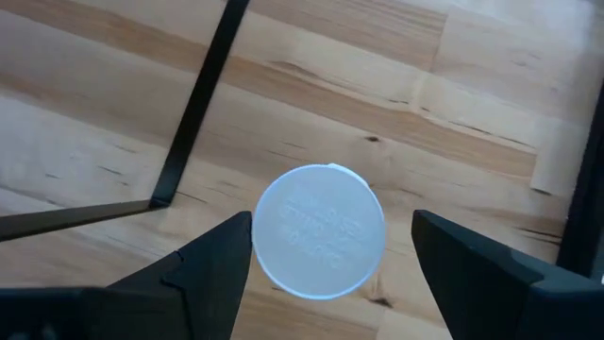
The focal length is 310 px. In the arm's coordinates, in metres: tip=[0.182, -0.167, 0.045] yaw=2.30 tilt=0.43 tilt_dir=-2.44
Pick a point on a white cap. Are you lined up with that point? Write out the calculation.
White cap: at (319, 231)
Going straight down, the gripper lands at: (337, 223)
Offset right in the picture ≈ -0.007 m
Offset up in the picture ≈ -0.002 m
Picture right, in the arm's axes = (cos(yaw), sin(yaw)) = (cos(2.30), sin(2.30)) = (-0.666, 0.746)
Picture up, in the arm's axes = (-sin(yaw), cos(yaw)) = (-0.746, -0.666)
Move = offset right × picture right + offset up × picture up = -0.007 × (-0.666, 0.746) + (-0.002) × (-0.746, -0.666) = (0.006, -0.004) m
Target = tip + move = (0.182, -0.167) + (0.006, -0.004) = (0.188, -0.171) m
Length of the move = √(0.006² + (-0.004)²) = 0.007 m
Lined up (within 0.02 m)? 0.007 < 0.02, so yes
